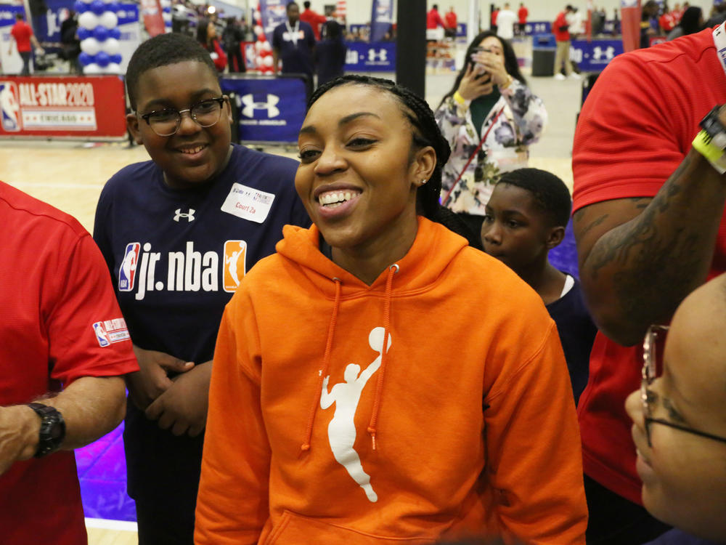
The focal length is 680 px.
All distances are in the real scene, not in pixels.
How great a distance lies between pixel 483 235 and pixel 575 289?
1.65 feet

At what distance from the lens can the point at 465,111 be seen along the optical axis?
12.3ft

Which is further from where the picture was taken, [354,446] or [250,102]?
[250,102]

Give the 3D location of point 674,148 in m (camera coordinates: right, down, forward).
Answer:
(0.55, -0.22, 1.19)

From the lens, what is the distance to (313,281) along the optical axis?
1.40 metres

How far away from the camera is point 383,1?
658 inches

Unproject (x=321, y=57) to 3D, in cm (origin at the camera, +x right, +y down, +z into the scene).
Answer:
(-74, -386, 1215)

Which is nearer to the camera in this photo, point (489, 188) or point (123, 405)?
point (123, 405)

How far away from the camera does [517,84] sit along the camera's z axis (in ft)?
12.7

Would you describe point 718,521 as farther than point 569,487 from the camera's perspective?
No

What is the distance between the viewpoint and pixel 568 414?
4.25 ft

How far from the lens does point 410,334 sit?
133 centimetres

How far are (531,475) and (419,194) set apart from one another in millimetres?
676

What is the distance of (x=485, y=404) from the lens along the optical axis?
4.27 ft

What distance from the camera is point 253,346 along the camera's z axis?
137 cm

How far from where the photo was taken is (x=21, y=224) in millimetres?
1473

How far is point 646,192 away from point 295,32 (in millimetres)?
12008

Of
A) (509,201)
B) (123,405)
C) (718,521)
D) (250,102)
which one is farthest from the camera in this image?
(250,102)

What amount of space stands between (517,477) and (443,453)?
0.15 meters

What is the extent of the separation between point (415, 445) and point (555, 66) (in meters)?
23.4

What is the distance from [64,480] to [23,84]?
10.9 m

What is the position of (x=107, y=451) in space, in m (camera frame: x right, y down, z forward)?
(-1.27, 0.89, 3.36)

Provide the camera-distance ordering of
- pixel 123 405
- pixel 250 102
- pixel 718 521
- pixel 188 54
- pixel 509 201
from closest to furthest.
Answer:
pixel 718 521
pixel 123 405
pixel 188 54
pixel 509 201
pixel 250 102
